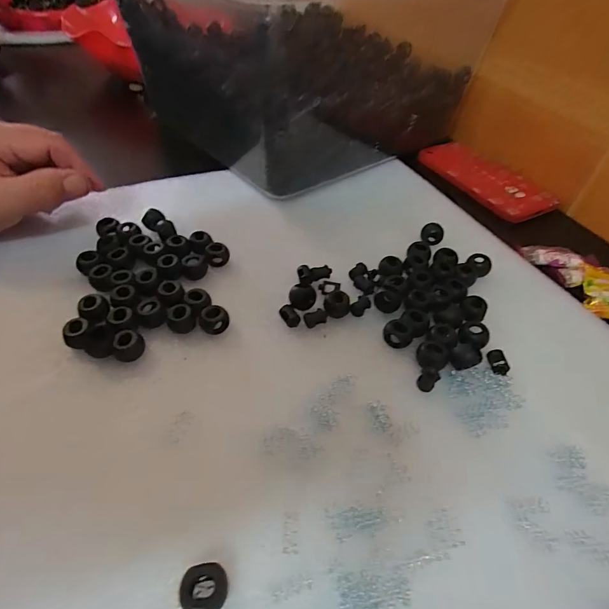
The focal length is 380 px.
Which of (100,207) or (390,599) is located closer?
(390,599)

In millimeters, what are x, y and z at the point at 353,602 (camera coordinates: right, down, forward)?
(19, 114, 147)

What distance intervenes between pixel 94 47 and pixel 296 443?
55.6cm

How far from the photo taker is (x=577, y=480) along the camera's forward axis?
0.183 meters

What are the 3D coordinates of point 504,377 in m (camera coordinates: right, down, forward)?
(0.115, 0.042, 0.220)

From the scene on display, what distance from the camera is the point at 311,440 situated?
0.619 feet

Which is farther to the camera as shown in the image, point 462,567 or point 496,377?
point 496,377

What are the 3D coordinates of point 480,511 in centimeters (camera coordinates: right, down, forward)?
(7.9, 9.3, 17.1)

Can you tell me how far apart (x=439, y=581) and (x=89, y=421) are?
177mm

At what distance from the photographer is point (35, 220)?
30.0cm

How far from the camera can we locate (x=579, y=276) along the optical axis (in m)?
0.292

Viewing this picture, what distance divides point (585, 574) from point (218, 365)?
19.4 cm

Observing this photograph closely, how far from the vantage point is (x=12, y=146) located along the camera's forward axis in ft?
0.812

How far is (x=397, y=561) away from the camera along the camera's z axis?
0.515ft

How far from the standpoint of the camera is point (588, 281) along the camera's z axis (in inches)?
11.23

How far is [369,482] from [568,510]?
0.298ft

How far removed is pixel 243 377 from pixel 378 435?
3.13 inches

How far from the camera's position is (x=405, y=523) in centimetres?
16.8

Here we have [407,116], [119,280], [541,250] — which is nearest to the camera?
[119,280]

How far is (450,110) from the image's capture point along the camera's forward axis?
395 mm

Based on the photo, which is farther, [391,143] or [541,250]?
[391,143]

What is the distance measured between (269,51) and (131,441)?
0.474 m

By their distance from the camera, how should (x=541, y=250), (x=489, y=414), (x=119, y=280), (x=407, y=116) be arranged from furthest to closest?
(x=407, y=116)
(x=541, y=250)
(x=119, y=280)
(x=489, y=414)
